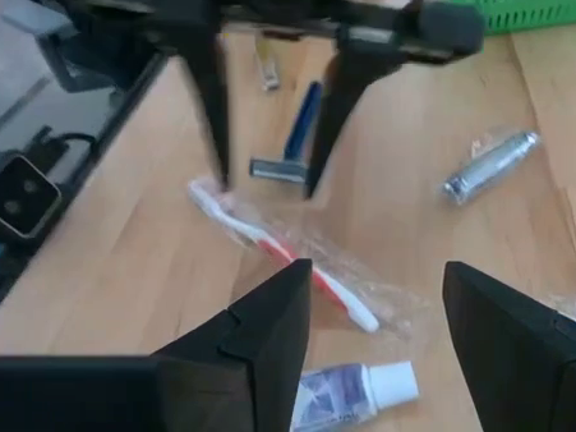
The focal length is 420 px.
**Question:** Going to the plastic-wrapped red-and-white toothbrush @ (x=282, y=248) after the silver tube @ (x=489, y=165), would the gripper head right or left?
**Answer:** Left

**Question:** Seen from the camera, does reaching the dark-handled razor @ (x=294, y=138) from its left put the hand between the silver tube @ (x=489, y=165) and the dark-handled razor @ (x=294, y=138)?
**Answer:** No

**Question:** If a tool sits on the left side of the dark-handled razor @ (x=294, y=138) in the camera's view and pushes it sideways, will the dark-handled razor @ (x=294, y=138) move away from the gripper?
**Answer:** No

**Question:** Sweeping upward from the bottom border of the picture, would the plastic-wrapped red-and-white toothbrush @ (x=282, y=248) be reached after the silver tube @ (x=489, y=165)?
**Answer:** No

